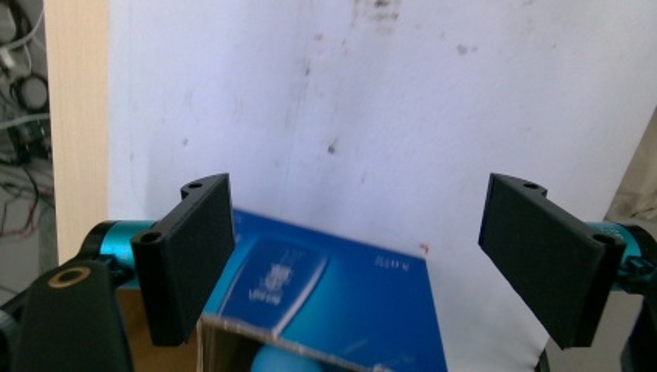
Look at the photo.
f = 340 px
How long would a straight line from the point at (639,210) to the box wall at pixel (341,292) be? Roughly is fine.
40cm
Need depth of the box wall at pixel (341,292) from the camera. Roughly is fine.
26cm
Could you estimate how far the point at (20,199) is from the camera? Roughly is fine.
126cm
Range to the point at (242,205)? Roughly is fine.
36cm
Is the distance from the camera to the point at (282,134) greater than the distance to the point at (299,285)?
Yes
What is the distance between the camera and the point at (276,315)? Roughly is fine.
22cm
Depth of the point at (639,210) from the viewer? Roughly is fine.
41cm
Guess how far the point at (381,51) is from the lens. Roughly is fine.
30cm
